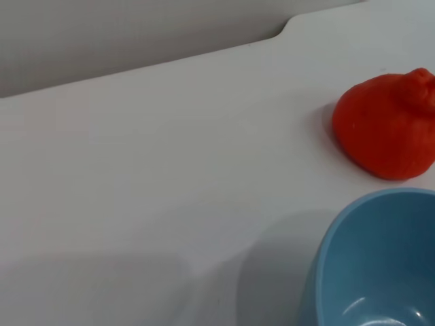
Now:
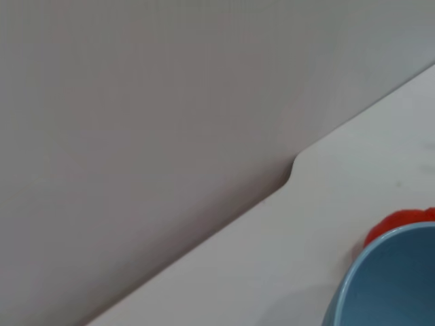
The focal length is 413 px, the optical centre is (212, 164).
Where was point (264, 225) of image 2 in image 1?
[245, 64]
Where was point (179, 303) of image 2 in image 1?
[142, 103]
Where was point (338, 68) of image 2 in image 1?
out of view
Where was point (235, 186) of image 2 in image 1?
[226, 19]
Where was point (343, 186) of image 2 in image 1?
[331, 56]
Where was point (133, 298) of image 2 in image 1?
[94, 85]
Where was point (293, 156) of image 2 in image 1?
[289, 16]
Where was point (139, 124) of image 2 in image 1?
out of view
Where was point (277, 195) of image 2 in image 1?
[265, 44]
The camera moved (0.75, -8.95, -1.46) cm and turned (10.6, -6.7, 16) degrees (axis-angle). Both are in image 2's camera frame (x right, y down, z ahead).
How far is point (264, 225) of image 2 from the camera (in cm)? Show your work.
Match in image 1: (245, 64)
Lens distortion: small
Without the rotation = (245, 64) rotated by (-10.6, 6.7, -16) degrees = (274, 129)
Shift in y = 129 − 225 = -96 px
Pixels from centre = 129 − 164 = -35 px
Depth = (focal length × move down − pixels from centre × move ahead) ÷ shift = (413 × (-8.95) − (-35) × (-1.46)) ÷ (-96) = (-3696.35 − 51.1) ÷ (-96) = -3747.45 ÷ (-96) = 39.0 cm
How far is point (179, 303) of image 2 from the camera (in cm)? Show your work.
Match in image 1: (142, 103)
Lens distortion: small
Without the rotation = (142, 103) rotated by (-10.6, 6.7, -16) degrees = (187, 194)
Shift in y = 194 − 303 = -109 px
Pixels from centre = 194 − 164 = 30 px
Depth = (focal length × move down − pixels from centre × move ahead) ÷ shift = (413 × (-8.95) − 30 × (-1.46)) ÷ (-109) = (-3696.35 − (-43.8)) ÷ (-109) = -3652.55 ÷ (-109) = 33.5 cm
